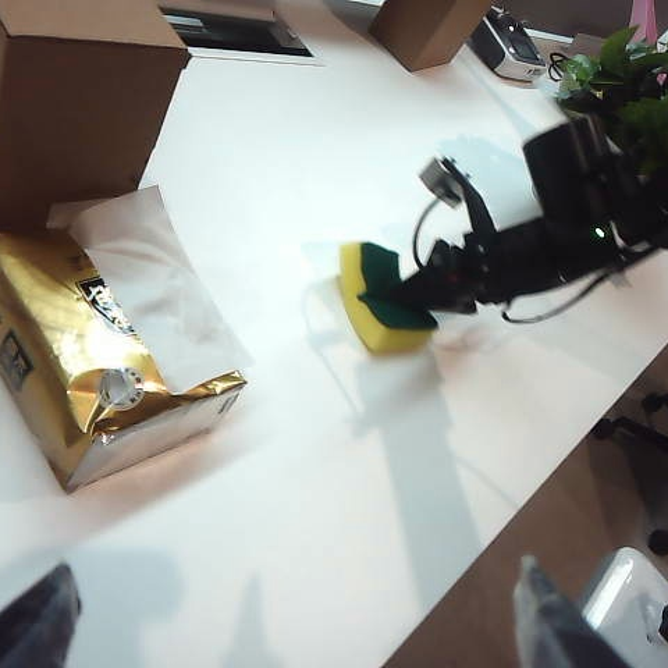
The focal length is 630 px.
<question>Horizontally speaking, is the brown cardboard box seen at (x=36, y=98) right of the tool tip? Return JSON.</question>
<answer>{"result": false}</answer>
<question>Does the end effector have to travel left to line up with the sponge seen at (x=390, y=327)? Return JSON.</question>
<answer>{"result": false}</answer>
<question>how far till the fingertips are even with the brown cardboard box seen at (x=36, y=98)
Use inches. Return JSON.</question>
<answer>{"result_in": 9.6}</answer>
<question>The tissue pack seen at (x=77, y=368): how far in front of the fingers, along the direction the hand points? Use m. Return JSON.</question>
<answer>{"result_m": 0.205}</answer>
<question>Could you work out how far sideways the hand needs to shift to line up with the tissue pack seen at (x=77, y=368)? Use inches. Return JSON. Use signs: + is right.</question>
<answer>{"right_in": -5.2}</answer>
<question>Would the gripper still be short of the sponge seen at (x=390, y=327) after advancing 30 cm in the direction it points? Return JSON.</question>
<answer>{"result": true}</answer>
